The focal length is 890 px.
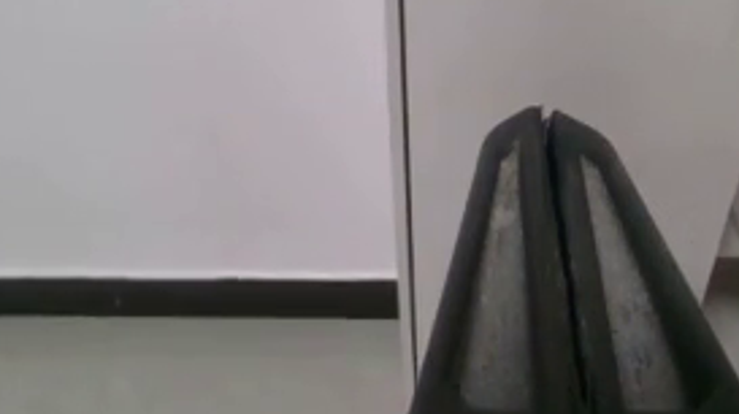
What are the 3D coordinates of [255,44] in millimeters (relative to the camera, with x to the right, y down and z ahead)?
(-106, -156, 865)

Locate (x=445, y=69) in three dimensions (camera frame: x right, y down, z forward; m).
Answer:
(0.046, -0.083, 0.532)

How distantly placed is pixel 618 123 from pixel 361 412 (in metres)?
0.588

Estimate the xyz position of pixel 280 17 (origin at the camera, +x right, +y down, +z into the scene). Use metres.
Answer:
(-0.081, -0.177, 0.840)

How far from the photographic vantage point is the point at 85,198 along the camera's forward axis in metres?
1.030

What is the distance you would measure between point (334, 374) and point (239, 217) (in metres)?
0.219

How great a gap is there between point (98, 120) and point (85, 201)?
0.411 feet

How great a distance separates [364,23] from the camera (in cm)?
83.8

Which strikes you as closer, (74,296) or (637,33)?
(637,33)

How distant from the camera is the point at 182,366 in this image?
1.102 meters

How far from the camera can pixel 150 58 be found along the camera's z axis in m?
0.886

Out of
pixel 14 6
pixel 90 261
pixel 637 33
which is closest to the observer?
pixel 637 33

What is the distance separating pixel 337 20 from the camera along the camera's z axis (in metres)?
0.838

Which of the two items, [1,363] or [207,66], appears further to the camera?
[1,363]

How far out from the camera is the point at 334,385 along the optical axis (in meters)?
1.070

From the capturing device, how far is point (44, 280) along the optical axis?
1120mm

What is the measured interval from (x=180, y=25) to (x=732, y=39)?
52.8 centimetres

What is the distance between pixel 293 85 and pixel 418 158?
1.111ft

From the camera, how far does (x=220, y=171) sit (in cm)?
98.6

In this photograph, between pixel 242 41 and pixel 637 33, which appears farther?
pixel 242 41

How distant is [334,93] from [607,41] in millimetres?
421

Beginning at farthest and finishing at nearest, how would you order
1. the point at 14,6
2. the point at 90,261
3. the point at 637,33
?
the point at 90,261, the point at 14,6, the point at 637,33

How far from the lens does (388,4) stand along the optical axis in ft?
1.638
